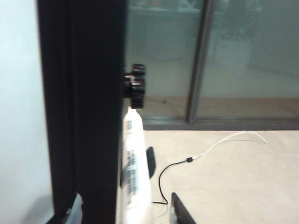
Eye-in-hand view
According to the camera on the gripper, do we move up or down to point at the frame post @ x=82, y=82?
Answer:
Up
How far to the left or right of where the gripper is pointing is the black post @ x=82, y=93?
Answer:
Left by 0.8 in
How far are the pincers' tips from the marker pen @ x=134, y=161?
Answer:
1.4 in
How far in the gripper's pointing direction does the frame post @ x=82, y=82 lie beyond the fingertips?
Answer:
1.1 in
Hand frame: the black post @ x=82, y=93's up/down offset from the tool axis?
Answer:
Up by 1.2 in
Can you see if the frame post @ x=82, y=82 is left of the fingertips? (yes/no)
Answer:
Yes
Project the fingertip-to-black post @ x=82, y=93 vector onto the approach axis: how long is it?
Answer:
1.1 in
